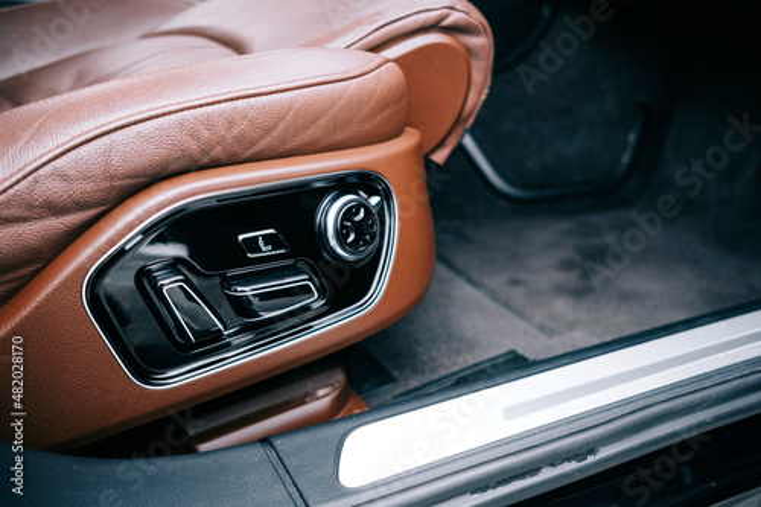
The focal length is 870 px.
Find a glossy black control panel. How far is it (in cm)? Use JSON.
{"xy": [242, 276], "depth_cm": 50.2}
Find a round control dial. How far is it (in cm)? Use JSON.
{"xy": [350, 226], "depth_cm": 52.7}
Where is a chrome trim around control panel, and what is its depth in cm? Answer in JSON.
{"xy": [291, 340], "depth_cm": 52.8}
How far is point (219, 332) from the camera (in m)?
0.501
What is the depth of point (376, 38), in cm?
55.5
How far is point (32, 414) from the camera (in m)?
0.460
